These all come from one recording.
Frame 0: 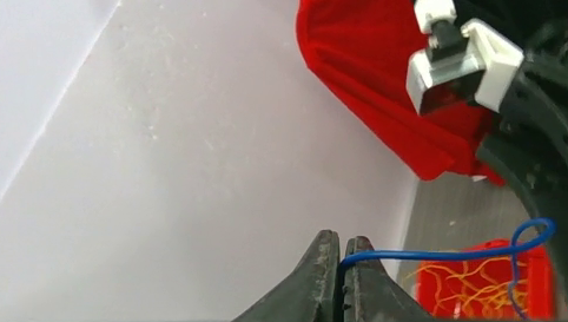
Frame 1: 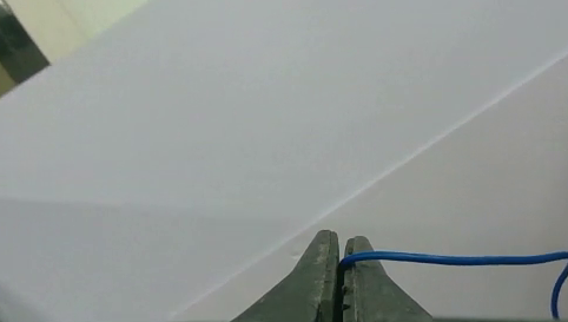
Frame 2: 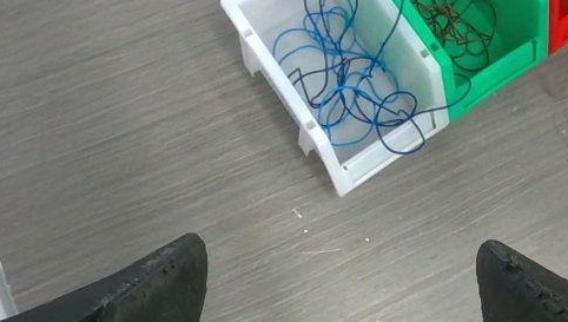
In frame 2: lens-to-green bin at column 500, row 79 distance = 0.45 m
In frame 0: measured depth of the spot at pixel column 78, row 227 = 0.67 m
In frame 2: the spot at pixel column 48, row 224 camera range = 0.46 m
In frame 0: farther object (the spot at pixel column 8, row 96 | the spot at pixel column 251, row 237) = the spot at pixel column 251, row 237
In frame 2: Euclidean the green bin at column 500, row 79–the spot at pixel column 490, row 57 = 0.05 m
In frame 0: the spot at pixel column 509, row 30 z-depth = 0.47 m
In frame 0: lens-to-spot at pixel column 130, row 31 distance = 0.76 m
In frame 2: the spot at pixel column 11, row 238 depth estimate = 0.45 m
